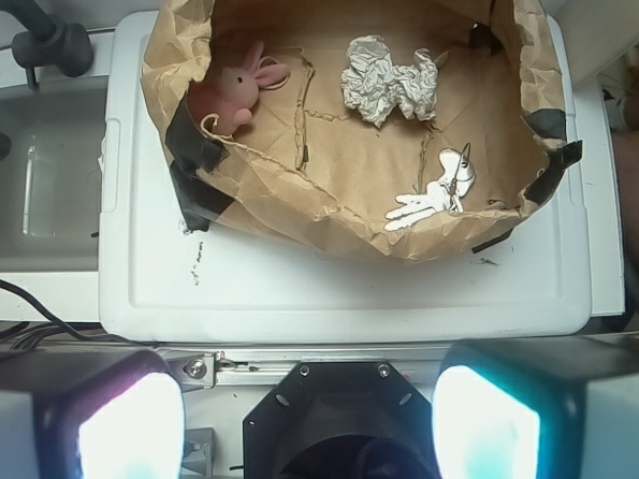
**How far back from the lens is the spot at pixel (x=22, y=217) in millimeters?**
301 mm

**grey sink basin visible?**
yes

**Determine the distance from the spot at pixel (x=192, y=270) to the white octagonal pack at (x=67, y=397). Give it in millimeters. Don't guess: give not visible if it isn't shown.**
not visible

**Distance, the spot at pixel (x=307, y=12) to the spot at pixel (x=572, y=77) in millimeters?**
243 mm

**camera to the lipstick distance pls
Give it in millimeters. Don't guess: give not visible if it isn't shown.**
not visible

